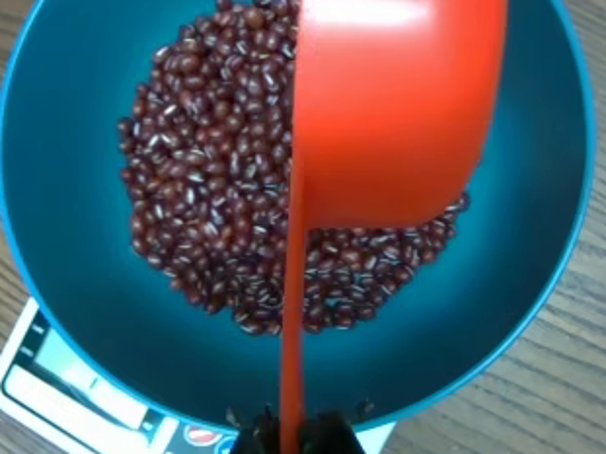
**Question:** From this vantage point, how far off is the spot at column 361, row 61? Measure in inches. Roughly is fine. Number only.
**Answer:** 4

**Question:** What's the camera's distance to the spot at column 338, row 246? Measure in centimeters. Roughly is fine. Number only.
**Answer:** 22

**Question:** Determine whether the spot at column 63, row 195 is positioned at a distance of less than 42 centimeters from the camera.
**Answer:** yep

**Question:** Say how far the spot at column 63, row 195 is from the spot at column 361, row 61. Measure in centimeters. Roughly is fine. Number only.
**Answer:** 14

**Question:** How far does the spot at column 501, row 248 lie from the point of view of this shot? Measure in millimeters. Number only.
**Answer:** 202

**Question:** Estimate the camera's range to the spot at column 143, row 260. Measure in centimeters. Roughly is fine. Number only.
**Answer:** 22

